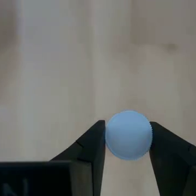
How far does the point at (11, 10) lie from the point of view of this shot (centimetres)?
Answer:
23
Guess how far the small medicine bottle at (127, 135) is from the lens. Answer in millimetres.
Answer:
91
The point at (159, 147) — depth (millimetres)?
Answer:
79
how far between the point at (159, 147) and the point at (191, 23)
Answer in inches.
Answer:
7
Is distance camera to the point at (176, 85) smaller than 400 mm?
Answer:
Yep
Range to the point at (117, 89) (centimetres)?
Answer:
20
